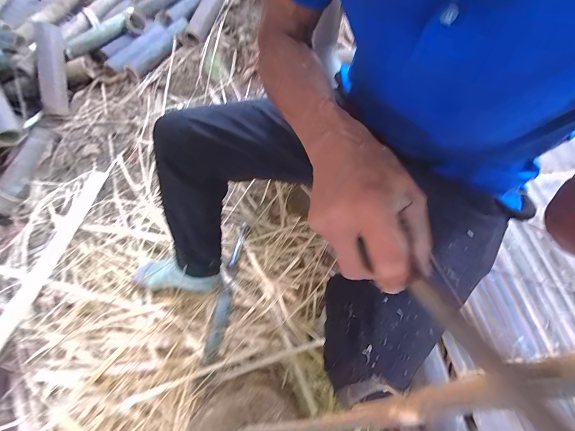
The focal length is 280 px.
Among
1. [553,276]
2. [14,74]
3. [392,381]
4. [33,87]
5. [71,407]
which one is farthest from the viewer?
[33,87]

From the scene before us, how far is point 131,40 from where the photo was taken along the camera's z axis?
3.902ft

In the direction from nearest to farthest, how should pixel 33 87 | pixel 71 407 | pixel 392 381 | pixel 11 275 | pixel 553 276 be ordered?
pixel 392 381
pixel 553 276
pixel 71 407
pixel 11 275
pixel 33 87

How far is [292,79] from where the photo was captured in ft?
1.05

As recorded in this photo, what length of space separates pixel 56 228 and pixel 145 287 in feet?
1.15

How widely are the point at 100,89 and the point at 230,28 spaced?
1.971 feet

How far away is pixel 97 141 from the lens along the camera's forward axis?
1.03 m

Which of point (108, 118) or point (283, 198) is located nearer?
point (283, 198)

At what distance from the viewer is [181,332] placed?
708 mm

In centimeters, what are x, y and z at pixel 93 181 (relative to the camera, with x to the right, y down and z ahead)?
(-64.6, -11.4, 95.2)

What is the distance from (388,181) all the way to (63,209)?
3.418 feet

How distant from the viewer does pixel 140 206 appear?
89.6 centimetres

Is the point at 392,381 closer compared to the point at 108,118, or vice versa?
the point at 392,381

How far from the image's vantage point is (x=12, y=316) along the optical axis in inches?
27.64

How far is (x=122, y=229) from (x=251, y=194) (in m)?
0.41

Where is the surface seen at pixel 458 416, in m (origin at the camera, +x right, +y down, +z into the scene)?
(0.244, 0.288, 0.404)

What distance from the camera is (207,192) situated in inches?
24.58

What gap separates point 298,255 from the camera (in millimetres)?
842

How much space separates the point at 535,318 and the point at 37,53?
164.3 cm

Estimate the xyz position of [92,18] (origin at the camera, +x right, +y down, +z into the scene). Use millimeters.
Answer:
(-843, -855, 1238)

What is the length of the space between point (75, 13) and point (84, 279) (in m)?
1.17

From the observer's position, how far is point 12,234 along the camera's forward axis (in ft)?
2.95

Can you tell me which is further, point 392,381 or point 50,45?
point 50,45
